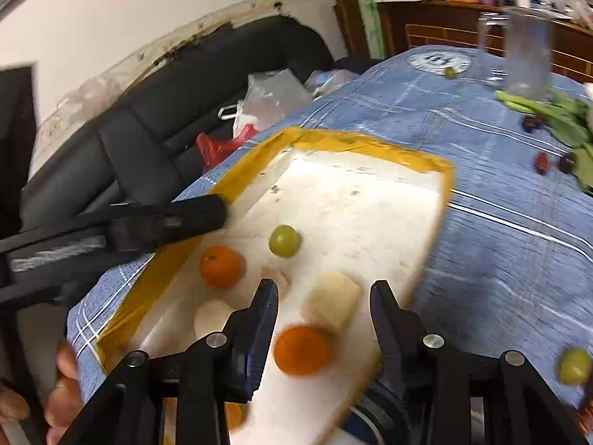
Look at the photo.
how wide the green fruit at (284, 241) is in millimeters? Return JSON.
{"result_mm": 26}
